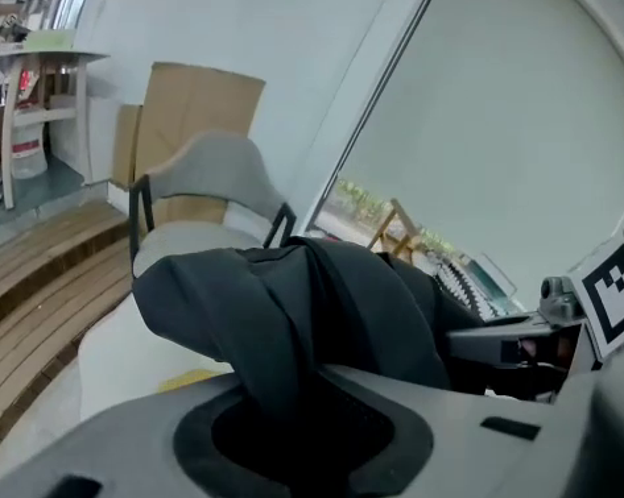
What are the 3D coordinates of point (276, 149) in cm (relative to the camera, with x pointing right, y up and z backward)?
(-13.3, 39.0, -73.1)

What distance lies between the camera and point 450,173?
2.644 ft

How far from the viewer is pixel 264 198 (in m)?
0.754

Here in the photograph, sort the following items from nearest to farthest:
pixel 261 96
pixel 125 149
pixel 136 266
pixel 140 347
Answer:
pixel 140 347 → pixel 136 266 → pixel 261 96 → pixel 125 149

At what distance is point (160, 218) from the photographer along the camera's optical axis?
0.895m

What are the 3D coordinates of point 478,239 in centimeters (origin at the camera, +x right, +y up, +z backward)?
(87.3, 6.7, -89.3)

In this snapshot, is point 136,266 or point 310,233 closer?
point 136,266

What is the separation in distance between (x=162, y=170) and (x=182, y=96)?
0.424 meters

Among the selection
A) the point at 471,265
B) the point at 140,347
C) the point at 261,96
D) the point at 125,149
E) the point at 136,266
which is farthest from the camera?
the point at 125,149

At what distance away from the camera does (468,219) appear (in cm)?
86.7

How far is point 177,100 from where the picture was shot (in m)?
0.656

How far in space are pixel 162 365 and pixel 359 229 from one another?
3.574 feet

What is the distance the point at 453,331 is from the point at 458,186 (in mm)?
936

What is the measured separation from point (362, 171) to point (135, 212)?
0.886 meters

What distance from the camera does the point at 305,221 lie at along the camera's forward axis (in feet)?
2.875

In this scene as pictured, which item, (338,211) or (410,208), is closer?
(410,208)

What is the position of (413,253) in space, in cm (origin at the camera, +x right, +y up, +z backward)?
(38.9, -1.3, -72.5)

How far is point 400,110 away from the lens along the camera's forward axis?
0.742 m

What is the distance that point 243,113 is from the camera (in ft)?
2.241

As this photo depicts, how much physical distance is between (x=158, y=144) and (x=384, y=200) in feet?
3.659

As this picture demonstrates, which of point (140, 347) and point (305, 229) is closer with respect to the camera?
point (140, 347)

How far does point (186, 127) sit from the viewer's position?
705 millimetres

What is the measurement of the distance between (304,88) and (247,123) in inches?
9.95
